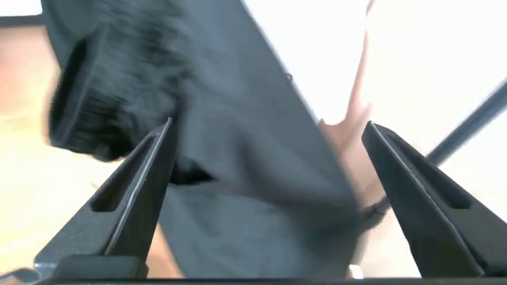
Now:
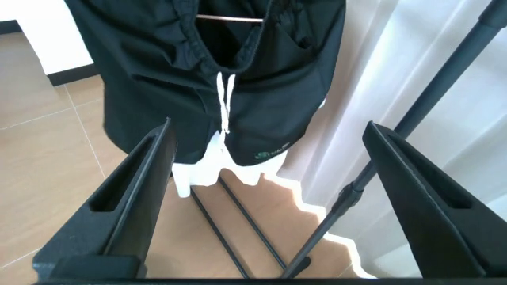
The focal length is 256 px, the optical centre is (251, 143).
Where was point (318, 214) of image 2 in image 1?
hidden
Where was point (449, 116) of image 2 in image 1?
[469, 147]
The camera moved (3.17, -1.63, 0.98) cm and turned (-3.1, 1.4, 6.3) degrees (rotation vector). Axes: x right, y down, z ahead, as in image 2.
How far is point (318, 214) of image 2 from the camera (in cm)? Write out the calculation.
Same point in image 1: hidden, so can't triangulate
Depth by eye ≈ 128.0 cm
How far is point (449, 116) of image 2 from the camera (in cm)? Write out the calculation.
Same point in image 1: (469, 147)
Lens distortion: small
Without the rotation = (469, 147) rotated by (3.1, -1.4, -6.3) degrees = (457, 110)
Parallax in x = 457 - 449 = 8 px, too small to triangulate
Depth by eye ≈ 66.2 cm
